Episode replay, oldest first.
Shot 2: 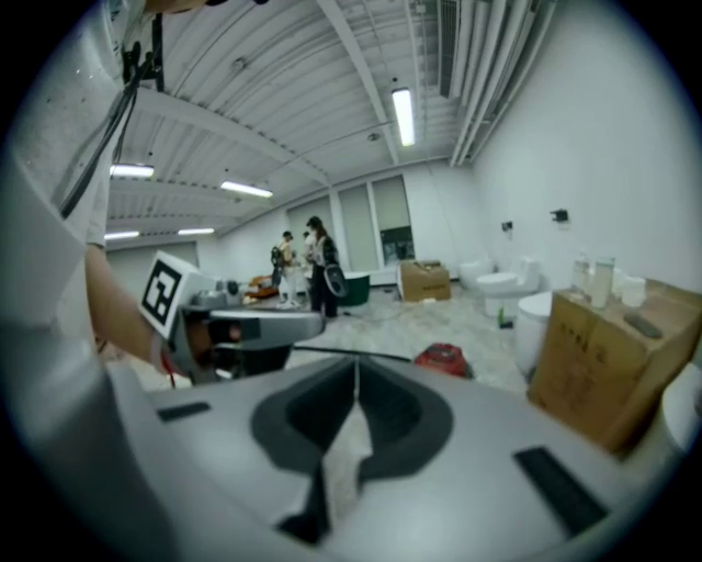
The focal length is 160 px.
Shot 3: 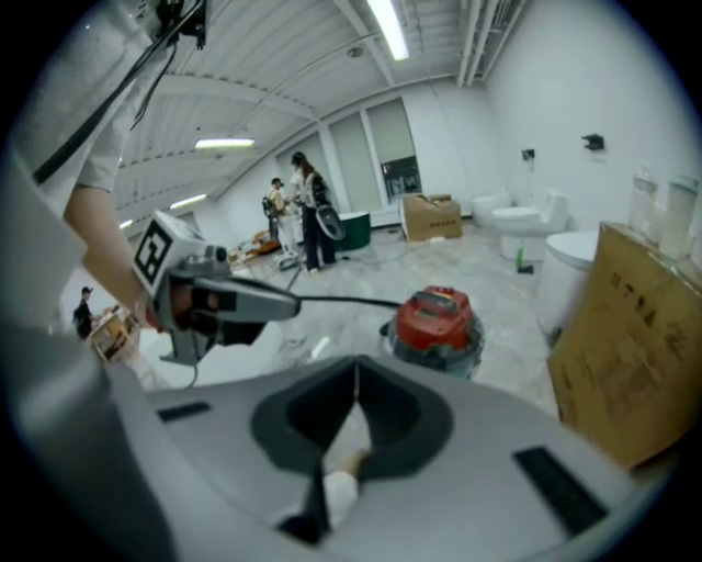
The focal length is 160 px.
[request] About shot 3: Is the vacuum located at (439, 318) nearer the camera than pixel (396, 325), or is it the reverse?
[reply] vacuum located at (439, 318)
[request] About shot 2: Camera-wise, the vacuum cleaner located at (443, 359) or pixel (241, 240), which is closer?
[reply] vacuum cleaner located at (443, 359)
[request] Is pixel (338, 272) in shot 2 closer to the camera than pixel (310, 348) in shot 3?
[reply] no
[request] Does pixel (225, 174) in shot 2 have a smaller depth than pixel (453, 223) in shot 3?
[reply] no
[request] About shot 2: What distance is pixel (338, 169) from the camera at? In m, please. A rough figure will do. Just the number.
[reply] 3.5
